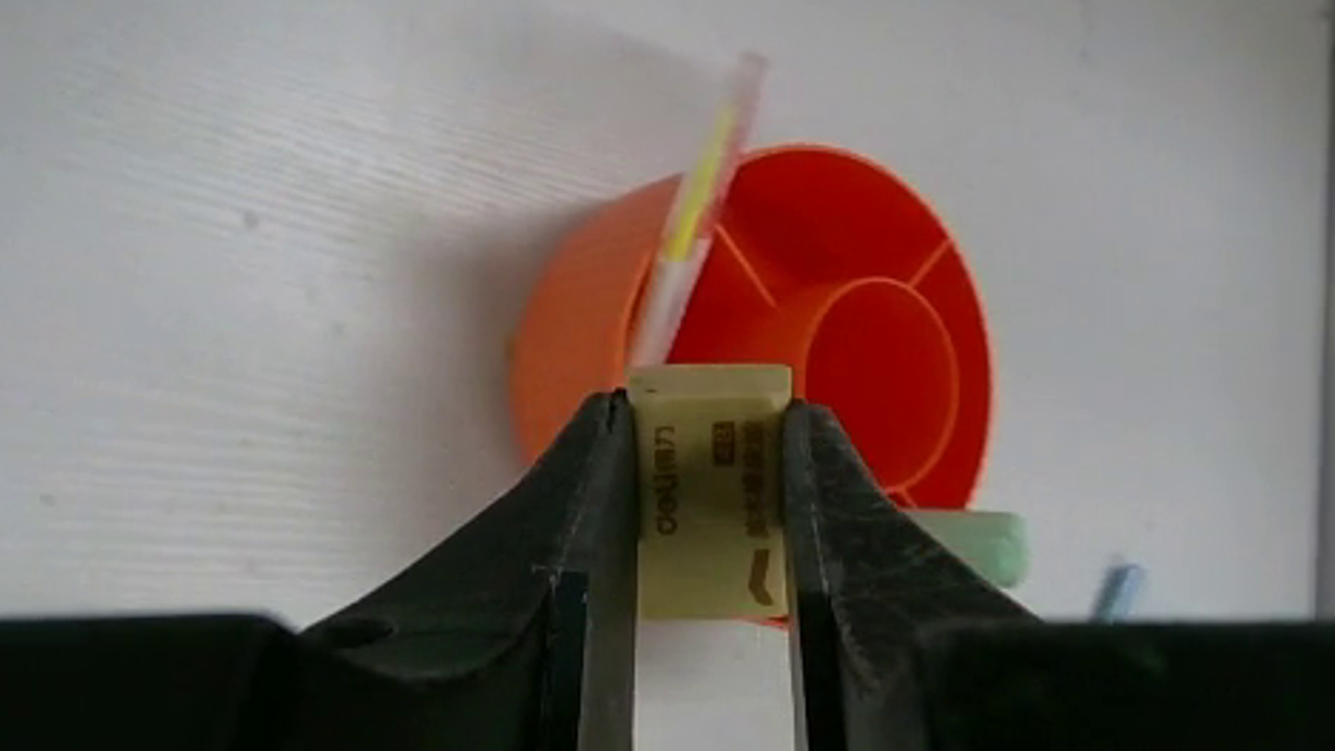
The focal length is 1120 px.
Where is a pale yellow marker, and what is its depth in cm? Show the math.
Location: (707, 419)
Opposite edges: (708, 365), (708, 615)
Apparent size = 615 - 365 = 250 px
True size ≈ 3.2 cm
Depth = focal length * true size / apparent size = 1120 * 3.2 / 250 = 14.3 cm
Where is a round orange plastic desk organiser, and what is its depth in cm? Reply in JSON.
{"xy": [889, 300], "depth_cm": 33.3}
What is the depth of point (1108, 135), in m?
0.595
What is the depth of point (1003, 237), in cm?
53.7
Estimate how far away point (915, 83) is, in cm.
50.8
